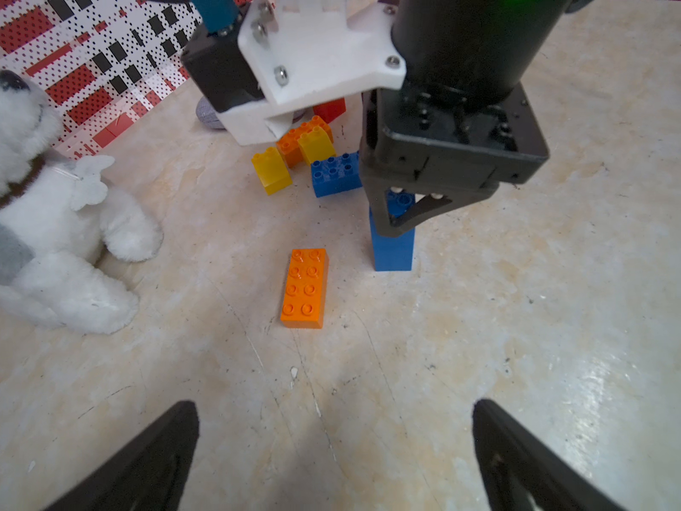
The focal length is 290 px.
Query: What's the depth to the spot at <243, 175>? Round it.
Result: 0.35 m
Query: What's the depth to the spot at <602, 404>? Round it.
Result: 0.19 m
Query: What's the depth to the spot at <407, 269>? Round it.
Result: 0.25 m
